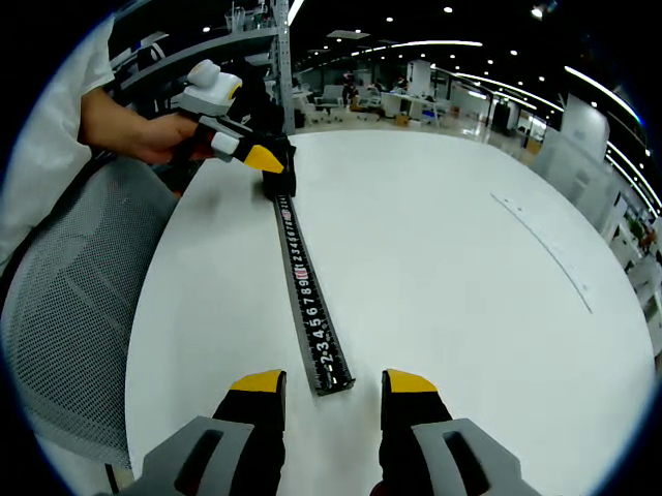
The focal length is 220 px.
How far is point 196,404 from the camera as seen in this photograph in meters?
0.112

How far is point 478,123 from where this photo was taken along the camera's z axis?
3.764m

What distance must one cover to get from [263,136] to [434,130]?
4.428m

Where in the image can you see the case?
[278, 179]

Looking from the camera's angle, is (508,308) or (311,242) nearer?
(508,308)

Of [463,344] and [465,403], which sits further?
[463,344]

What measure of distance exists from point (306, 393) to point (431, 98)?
19.239 feet

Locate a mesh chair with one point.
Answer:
(63, 340)

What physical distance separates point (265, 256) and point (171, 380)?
6.17 inches

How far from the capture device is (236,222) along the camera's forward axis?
27.1 centimetres

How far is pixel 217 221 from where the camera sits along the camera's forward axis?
27.6cm

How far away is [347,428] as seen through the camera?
0.110 m

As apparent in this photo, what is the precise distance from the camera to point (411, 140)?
54.6cm

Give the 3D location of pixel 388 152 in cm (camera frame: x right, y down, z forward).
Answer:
(12.5, -25.5, 45.4)

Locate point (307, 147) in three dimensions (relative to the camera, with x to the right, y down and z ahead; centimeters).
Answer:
(-6.8, -29.0, 49.6)

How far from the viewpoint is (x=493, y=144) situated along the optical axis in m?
3.171

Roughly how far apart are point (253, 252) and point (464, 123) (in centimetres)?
573.5

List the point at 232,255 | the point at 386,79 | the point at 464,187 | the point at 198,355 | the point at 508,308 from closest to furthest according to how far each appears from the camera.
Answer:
the point at 198,355, the point at 508,308, the point at 232,255, the point at 464,187, the point at 386,79

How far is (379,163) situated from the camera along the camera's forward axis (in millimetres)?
400
